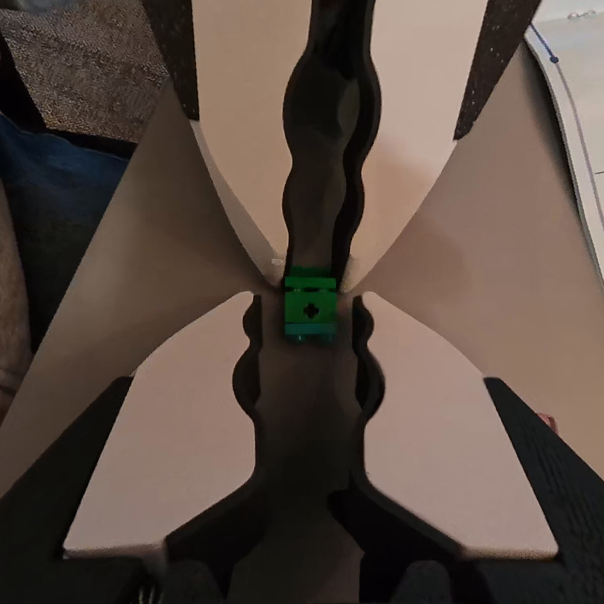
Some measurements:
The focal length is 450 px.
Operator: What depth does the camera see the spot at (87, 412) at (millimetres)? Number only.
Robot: 85
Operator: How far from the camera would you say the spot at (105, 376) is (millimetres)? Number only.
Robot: 145
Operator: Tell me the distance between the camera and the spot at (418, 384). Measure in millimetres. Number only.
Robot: 91
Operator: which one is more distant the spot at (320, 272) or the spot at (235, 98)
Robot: spot at (320, 272)
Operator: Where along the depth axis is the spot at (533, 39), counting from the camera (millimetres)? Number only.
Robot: 178
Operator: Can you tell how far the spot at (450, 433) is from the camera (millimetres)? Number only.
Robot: 79
